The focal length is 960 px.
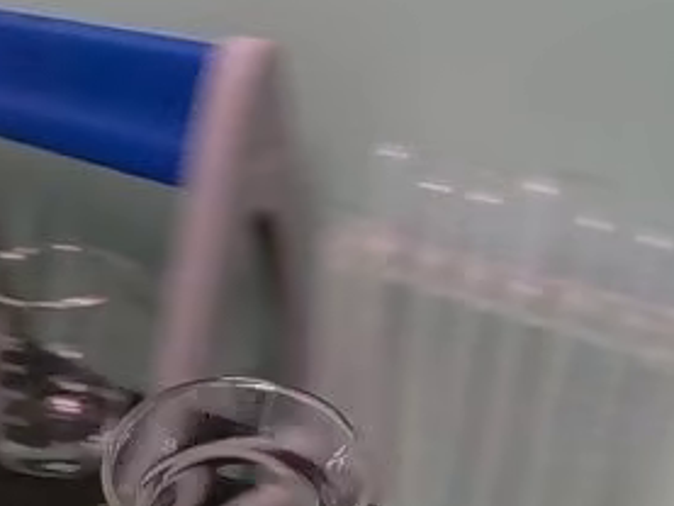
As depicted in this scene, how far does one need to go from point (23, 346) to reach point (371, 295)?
0.657ft

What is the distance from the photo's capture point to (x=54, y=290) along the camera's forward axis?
58.5cm

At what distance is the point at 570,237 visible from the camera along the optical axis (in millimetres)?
414

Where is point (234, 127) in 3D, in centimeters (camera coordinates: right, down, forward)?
(-4.5, -5.5, 41.4)

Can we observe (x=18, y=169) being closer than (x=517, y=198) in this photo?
No

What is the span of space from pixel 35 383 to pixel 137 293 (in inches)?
4.84

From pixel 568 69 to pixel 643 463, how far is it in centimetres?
18.3

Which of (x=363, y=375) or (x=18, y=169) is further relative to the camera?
(x=18, y=169)

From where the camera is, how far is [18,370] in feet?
1.723

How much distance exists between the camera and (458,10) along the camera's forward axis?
45.6 cm

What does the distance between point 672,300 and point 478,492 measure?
0.149m

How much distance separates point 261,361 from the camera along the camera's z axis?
0.588 m

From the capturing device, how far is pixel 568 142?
447mm

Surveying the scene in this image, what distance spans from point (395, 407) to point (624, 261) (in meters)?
0.168

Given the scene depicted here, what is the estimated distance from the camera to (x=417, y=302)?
0.496 metres

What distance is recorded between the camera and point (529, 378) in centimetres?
48.0

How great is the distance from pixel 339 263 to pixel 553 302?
94mm

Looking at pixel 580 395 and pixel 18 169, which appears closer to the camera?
pixel 580 395

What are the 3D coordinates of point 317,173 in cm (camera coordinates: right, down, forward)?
(-1.2, -4.3, 52.8)

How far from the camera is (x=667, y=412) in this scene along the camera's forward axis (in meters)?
0.450

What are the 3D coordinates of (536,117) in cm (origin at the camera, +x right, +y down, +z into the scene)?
(8.9, -6.2, 45.2)
